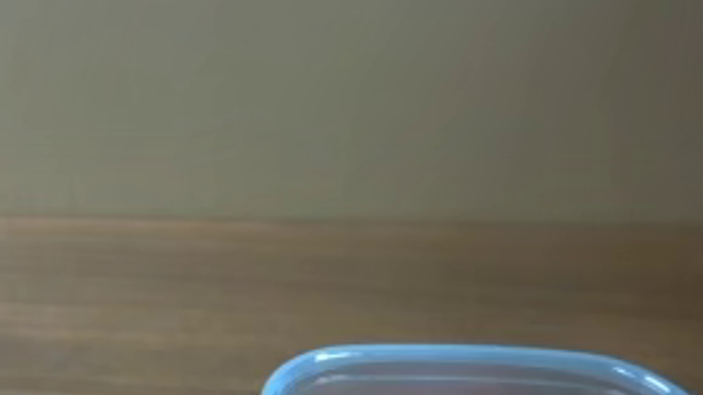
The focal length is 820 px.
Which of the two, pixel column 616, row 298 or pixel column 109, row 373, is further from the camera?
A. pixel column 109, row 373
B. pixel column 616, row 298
B. pixel column 616, row 298
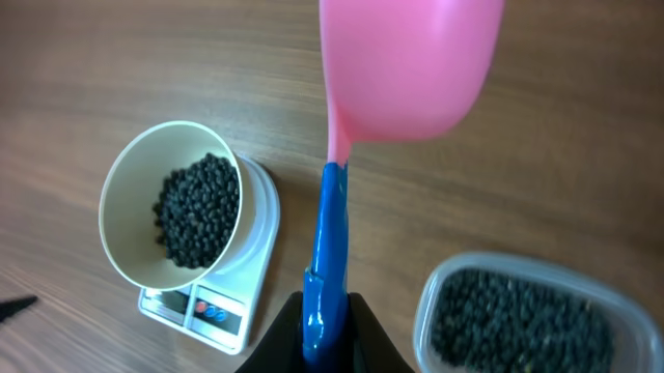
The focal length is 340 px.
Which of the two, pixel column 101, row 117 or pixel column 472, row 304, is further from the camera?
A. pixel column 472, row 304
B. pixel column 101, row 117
B. pixel column 101, row 117
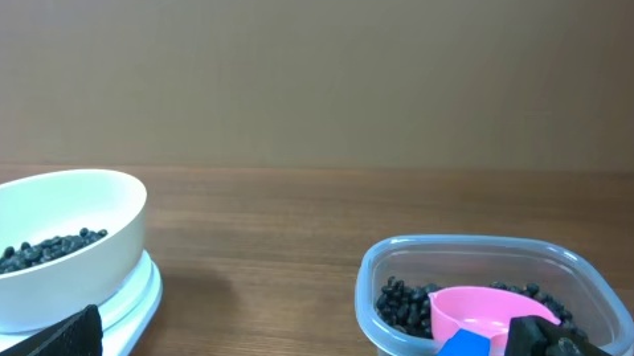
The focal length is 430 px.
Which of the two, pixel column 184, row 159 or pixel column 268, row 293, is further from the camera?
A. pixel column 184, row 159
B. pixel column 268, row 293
A. pixel column 184, row 159
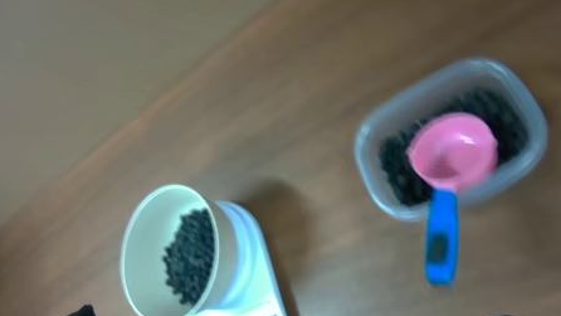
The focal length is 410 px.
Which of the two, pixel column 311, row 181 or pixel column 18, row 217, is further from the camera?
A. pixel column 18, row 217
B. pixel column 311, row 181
A. pixel column 18, row 217
